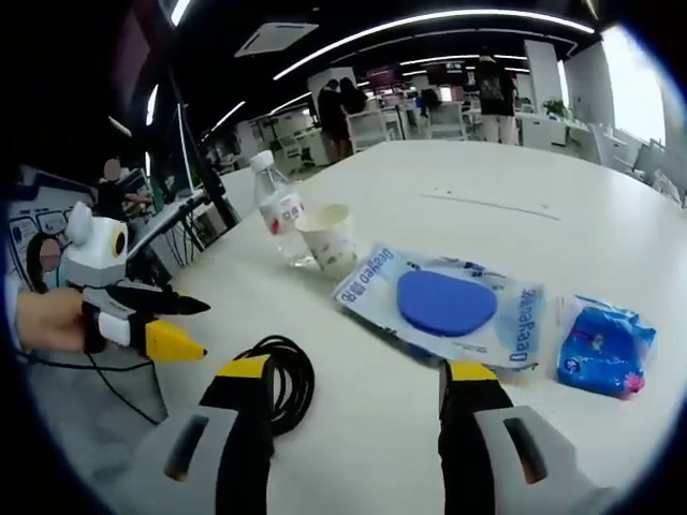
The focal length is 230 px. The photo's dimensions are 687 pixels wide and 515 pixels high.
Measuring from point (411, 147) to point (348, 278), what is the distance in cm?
78.1

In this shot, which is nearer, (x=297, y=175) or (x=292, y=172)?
(x=297, y=175)

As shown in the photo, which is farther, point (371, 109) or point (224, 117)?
point (224, 117)

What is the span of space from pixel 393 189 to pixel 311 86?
587.4cm

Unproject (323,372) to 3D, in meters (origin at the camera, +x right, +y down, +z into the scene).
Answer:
(-0.029, 0.106, 0.197)

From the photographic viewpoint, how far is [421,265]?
26.6cm

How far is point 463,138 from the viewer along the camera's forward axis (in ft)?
7.061

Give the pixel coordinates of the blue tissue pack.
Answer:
(603, 344)

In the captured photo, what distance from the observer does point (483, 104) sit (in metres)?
1.689

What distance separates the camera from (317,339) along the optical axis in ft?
0.755

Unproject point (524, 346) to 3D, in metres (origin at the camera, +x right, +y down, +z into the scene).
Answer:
(0.139, 0.069, 0.137)

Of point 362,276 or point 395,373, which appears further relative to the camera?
point 362,276

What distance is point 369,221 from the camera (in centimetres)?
40.1

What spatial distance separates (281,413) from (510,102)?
9.227 feet

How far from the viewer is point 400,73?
2361 millimetres

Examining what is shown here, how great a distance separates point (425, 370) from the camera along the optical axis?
0.174m

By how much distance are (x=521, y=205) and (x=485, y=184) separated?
0.116 metres

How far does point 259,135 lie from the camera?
15.363 ft
